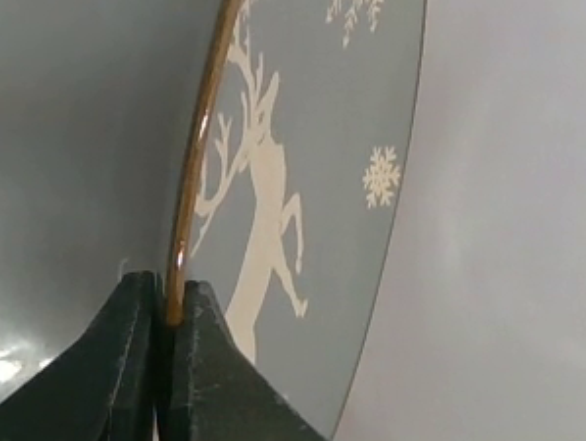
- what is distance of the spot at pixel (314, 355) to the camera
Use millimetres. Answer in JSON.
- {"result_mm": 237}
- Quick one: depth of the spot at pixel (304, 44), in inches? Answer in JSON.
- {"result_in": 6.9}
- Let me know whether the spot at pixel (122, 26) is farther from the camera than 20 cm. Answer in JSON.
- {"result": true}
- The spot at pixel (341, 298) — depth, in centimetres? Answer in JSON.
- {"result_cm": 25.0}
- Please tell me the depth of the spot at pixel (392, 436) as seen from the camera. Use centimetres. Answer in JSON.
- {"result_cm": 30.8}
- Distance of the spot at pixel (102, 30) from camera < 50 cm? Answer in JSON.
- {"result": true}
